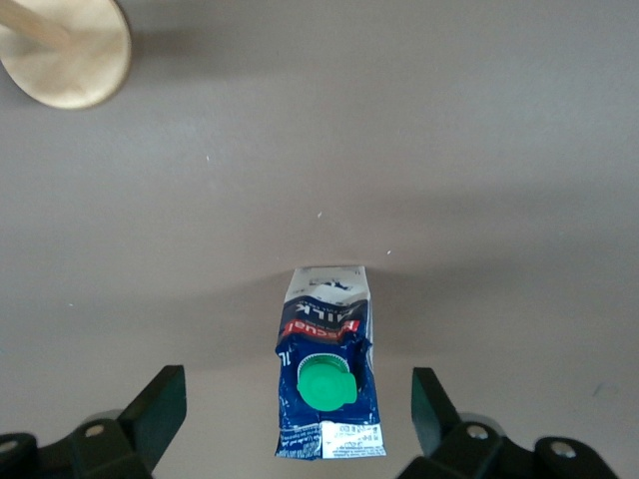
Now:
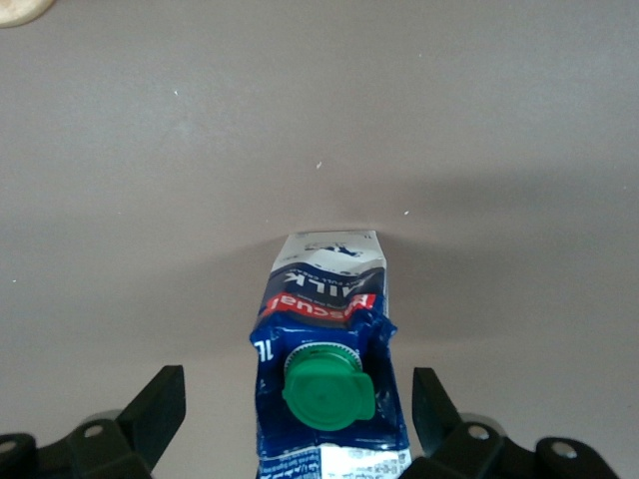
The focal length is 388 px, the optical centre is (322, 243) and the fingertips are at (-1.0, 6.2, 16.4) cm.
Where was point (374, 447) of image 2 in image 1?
[357, 423]
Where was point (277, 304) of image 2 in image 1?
[292, 328]
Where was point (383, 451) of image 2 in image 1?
[363, 426]
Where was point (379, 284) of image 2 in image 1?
[363, 313]
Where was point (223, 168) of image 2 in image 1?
[243, 216]
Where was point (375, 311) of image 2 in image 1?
[359, 333]
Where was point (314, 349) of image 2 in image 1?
[318, 358]
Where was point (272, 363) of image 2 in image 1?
[290, 367]
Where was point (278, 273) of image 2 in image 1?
[290, 304]
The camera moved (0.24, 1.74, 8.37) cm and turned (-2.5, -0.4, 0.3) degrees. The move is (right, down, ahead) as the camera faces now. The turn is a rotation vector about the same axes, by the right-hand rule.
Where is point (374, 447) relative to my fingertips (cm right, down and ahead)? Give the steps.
In image 1: (357, 423)
Lens distortion: small
With the camera's turn undone = (357, 423) rotated by (2.5, 0.4, -0.3) degrees = (360, 403)
Shift in y = 403 − 447 = -44 px
Pixels from centre = 403 − 243 = 160 px
Depth = (focal length × move down − pixels from centre × move ahead) / shift = (388 × 1.74 − 160 × 8.37) / (-44) = (675.12 − 1339.2) / (-44) = -664.08 / (-44) = 15.1 cm
Right of the camera = (x − centre x) × depth / focal length = (374 − 322) × 15.1 / 388 = 2.0 cm
Down from the camera = (y − centre y) × depth / focal length = (447 − 243) × 15.1 / 388 = 7.9 cm
From the fingertips = (right, down, depth) − fingertips = (2.0, 7.9, 15.1) − (-1.0, 6.2, 16.4) = (3.0, 1.7, -1.3) cm
Is that point where the fingertips would close? maybe
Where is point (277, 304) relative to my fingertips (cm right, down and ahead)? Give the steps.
In image 1: (292, 328)
Lens distortion: small
With the camera's turn undone = (292, 328) rotated by (2.5, 0.4, -0.3) degrees = (295, 311)
Shift in x = 295 − 277 = 18 px
Pixels from centre = 295 − 322 = -27 px
Depth = (focal length × move right − pixels from centre × move ahead) / shift = (388 × 0.24 − (-27) × 8.37) / 18 = (93.12 − (-225.99)) / 18 = 319.11 / 18 = 17.7 cm
Right of the camera = (x − centre x) × depth / focal length = (277 − 322) × 17.7 / 388 = -2.1 cm
Down from the camera = (y − centre y) × depth / focal length = (304 − 243) × 17.7 / 388 = 2.8 cm
From the fingertips = (right, down, depth) − fingertips = (-2.1, 2.8, 17.7) − (-1.0, 6.2, 16.4) = (-1.1, -3.4, 1.3) cm
Is that point where the fingertips would close? no
